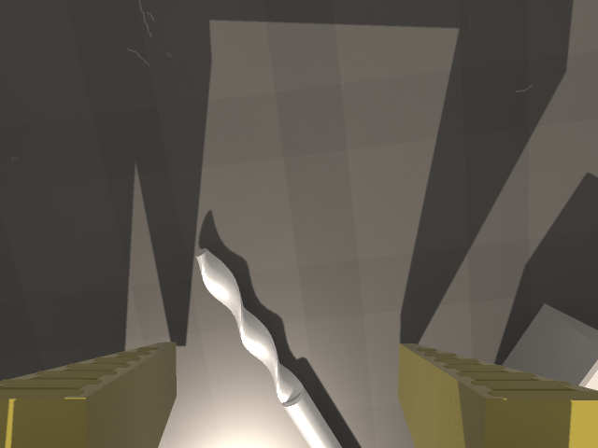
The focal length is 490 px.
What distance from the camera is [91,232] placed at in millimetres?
137

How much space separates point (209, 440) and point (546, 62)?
147 millimetres

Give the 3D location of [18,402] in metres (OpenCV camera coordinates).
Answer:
(-0.045, 0.028, 0.077)

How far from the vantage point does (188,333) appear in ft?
0.476

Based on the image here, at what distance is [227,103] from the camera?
128 mm

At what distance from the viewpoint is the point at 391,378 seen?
5.88 inches

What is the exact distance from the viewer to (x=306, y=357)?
0.484 ft

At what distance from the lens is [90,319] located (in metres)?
0.144

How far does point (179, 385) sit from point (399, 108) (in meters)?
0.104

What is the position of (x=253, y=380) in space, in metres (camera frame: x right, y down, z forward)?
(-0.014, 0.048, 0.149)

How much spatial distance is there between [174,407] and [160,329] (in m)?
0.027

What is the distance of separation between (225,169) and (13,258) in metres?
0.067

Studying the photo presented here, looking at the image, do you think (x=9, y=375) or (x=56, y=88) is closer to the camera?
(x=56, y=88)

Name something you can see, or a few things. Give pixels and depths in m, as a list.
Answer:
- block (558, 349): 0.129 m

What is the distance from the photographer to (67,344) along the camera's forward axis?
14.6cm

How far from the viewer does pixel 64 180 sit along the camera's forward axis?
133 mm
